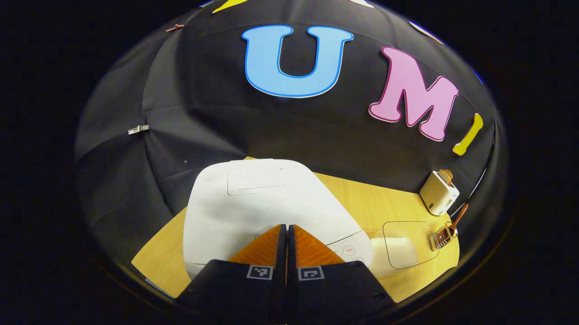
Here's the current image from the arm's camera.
camera to the spot at (356, 239) distance pls
Answer:
138 millimeters
Which is nearer in depth, the spot at (383, 138) or the spot at (179, 126)?
Answer:
the spot at (383, 138)
How far does the spot at (263, 248) lie from the point of view of this shot?
Answer:
92 millimeters
Which one is farther, camera-wise: the spot at (329, 105) or the spot at (296, 205)?
Answer:
the spot at (329, 105)
I need to know if the spot at (281, 100) is closer than 500 millimeters to the camera.
Answer:
yep
If I drew a straight line from the spot at (263, 248) to the spot at (179, 126), how long would it be?
Answer:
669 millimeters
